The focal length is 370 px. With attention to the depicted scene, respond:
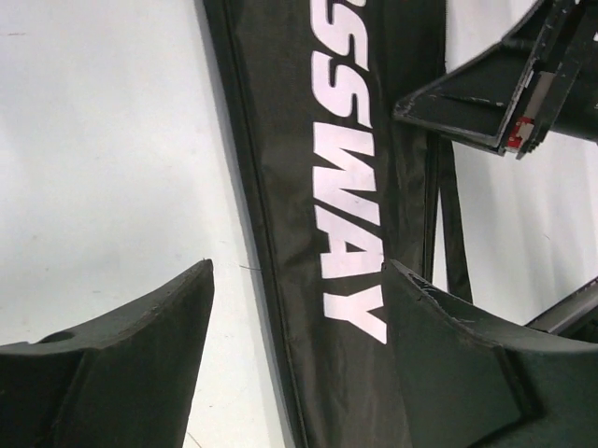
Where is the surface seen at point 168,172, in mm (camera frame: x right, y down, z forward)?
(-80, -33, 217)

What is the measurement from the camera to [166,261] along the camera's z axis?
0.711 feet

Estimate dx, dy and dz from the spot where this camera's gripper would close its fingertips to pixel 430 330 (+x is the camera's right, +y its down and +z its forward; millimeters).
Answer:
(36, 10, -53)

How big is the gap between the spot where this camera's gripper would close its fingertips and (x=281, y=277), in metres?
0.10

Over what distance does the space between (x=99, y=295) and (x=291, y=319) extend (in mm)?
118

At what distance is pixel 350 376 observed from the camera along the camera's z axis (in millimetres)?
273

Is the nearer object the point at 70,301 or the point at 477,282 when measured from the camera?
the point at 70,301

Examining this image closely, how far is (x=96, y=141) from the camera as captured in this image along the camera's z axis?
7.85 inches

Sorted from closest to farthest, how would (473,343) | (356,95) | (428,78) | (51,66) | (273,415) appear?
(473,343)
(51,66)
(273,415)
(356,95)
(428,78)

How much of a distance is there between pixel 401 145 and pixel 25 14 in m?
0.25

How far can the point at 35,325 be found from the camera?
0.19 meters

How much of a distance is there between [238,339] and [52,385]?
190 mm

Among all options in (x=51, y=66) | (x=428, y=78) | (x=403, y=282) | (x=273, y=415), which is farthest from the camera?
(x=428, y=78)

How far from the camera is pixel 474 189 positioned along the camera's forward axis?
1.132ft

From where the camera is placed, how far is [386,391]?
292 millimetres

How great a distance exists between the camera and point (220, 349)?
23.2 cm

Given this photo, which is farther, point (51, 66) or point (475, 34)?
point (475, 34)

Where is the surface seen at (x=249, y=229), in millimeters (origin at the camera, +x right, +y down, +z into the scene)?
(-34, 1, 241)

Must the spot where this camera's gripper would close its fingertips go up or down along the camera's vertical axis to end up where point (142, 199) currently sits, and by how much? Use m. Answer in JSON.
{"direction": "up", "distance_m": 0.034}

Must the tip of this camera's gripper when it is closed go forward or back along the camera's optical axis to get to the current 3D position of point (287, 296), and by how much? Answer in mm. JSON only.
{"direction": "forward", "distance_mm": 99}

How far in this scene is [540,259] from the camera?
0.40 meters

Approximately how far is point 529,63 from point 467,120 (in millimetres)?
47

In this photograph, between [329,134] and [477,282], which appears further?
[477,282]

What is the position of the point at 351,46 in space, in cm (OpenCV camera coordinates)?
(3.7, -13.4, 26.8)

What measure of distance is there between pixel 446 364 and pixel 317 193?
7.39 inches

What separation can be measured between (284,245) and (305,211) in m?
0.03

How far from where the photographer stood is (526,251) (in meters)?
0.39
